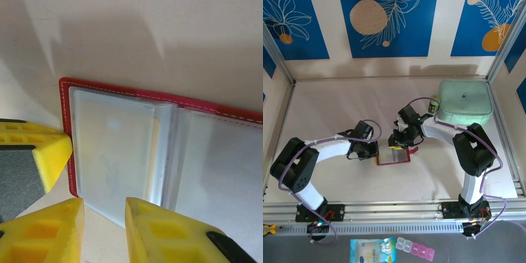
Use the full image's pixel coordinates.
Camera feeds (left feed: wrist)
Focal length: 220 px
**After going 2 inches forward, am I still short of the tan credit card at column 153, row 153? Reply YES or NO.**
NO

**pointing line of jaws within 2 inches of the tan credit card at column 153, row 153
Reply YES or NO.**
YES

